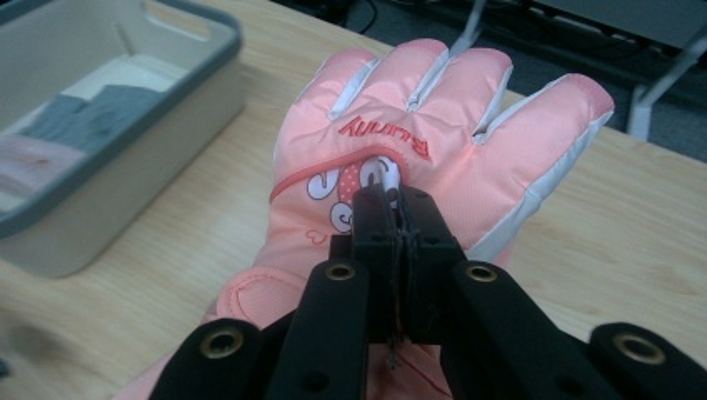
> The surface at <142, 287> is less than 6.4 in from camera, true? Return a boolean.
false
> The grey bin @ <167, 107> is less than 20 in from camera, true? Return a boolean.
true
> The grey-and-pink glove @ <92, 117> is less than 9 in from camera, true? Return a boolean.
false
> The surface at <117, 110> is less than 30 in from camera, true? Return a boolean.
true
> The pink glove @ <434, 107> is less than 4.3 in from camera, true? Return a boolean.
false
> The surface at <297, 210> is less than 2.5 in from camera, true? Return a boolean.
false
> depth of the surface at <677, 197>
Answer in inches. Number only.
15.0
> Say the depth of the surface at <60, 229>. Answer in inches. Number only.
9.4
